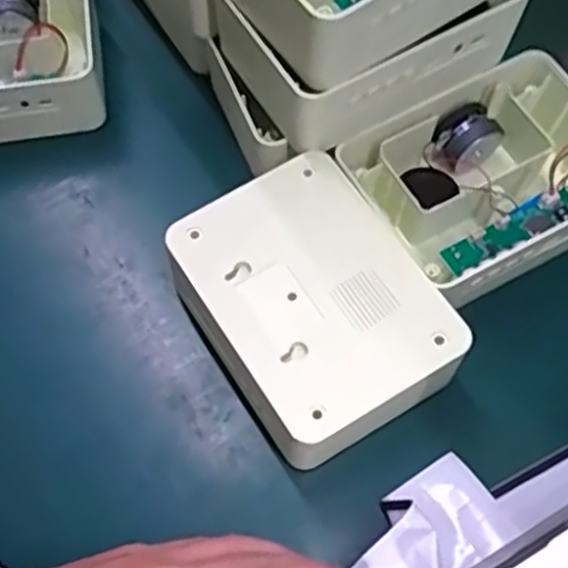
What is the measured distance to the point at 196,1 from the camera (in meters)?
0.417

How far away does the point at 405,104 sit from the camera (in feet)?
1.357

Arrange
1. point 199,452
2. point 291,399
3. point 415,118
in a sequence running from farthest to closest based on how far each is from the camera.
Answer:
point 415,118 > point 199,452 > point 291,399

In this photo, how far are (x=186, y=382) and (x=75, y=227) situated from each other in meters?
0.125

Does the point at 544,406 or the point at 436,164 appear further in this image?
the point at 436,164

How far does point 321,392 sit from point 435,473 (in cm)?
8.6

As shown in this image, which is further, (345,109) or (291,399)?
(345,109)

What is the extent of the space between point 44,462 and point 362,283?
0.203 meters

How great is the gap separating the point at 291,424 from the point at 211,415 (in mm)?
71

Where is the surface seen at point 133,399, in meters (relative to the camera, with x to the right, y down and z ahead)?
(-0.085, 0.065, 0.395)

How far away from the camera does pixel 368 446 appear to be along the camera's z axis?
0.380m

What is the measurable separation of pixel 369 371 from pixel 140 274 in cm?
15.8

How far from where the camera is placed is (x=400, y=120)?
0.422 metres

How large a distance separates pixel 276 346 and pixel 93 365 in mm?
121

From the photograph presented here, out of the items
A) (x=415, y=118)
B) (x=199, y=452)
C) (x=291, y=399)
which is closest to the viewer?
(x=291, y=399)

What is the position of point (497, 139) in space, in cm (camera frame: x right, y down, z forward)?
(12.4, -8.4, 44.7)

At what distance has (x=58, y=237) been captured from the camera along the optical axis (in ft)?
1.436

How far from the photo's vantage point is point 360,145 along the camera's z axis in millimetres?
418

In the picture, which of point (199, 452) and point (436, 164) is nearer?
point (199, 452)

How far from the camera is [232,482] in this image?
376 millimetres

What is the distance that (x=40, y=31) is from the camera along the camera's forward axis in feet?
1.506

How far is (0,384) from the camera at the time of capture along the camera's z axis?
0.413 m

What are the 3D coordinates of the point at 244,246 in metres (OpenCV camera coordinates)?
(-0.021, -0.019, 0.375)
